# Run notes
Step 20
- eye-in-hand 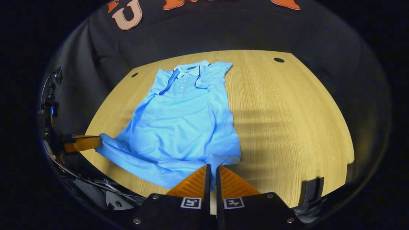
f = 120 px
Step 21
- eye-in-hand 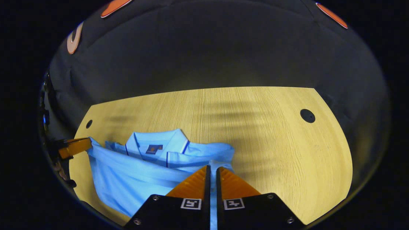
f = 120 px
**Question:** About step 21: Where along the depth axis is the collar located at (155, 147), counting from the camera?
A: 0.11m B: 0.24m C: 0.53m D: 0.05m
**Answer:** B

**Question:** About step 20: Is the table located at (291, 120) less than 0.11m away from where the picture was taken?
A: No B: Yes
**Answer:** A

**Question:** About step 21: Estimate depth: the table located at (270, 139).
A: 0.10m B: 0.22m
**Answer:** B

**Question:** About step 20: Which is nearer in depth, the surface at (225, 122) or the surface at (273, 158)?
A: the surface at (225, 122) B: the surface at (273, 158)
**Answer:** B

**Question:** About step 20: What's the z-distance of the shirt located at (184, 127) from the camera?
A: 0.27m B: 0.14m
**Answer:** A

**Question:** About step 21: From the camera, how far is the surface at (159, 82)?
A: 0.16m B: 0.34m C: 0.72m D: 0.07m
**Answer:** B

